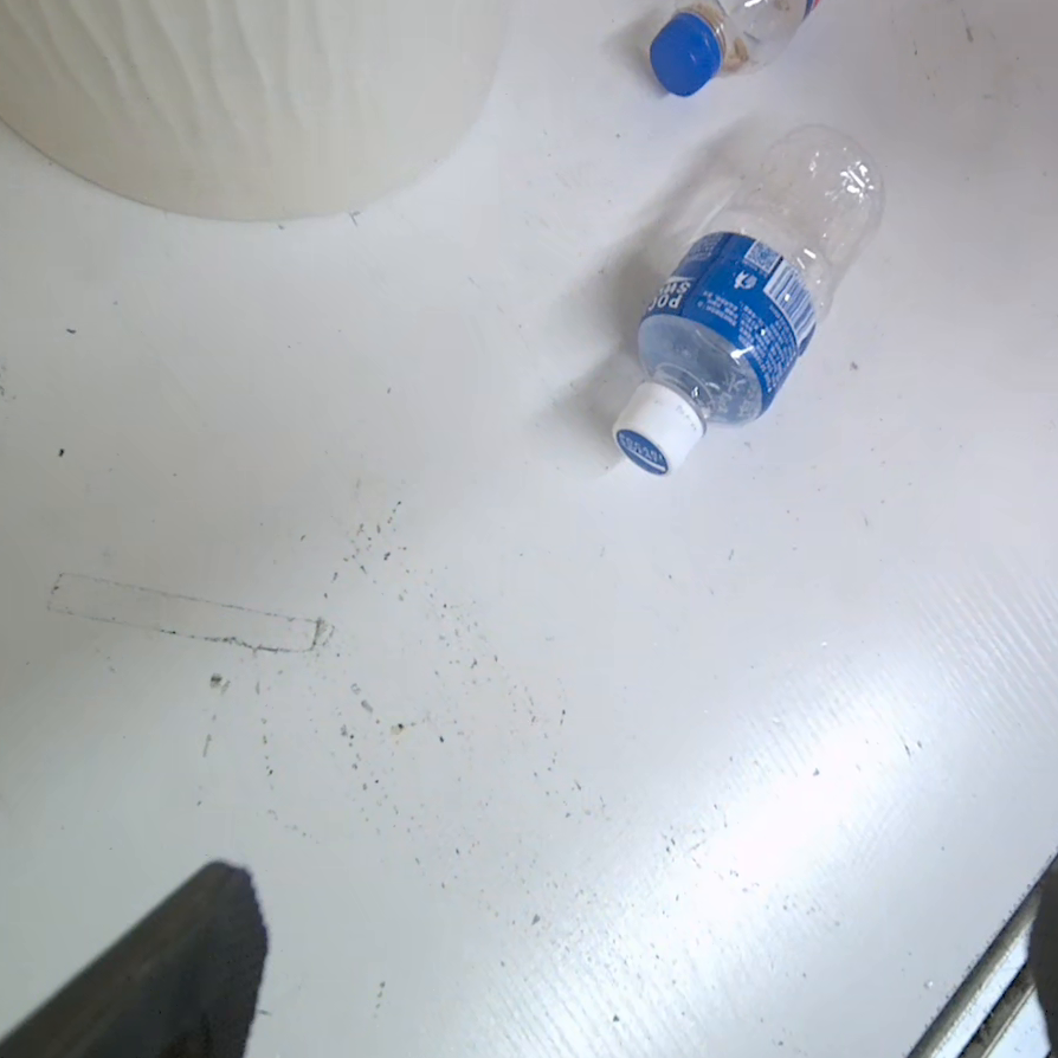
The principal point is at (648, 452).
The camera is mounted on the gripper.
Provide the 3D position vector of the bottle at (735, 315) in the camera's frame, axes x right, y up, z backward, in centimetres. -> (3.3, 5.1, -30.1)
